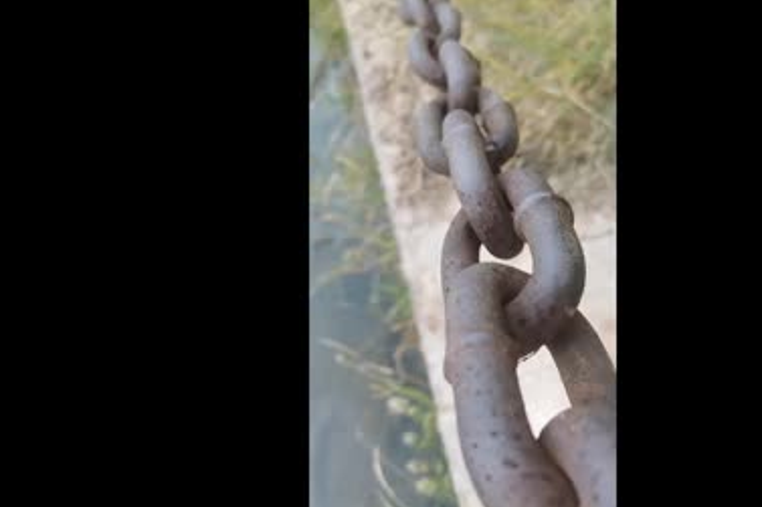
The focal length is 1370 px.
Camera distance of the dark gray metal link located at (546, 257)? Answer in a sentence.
That's 578 mm.
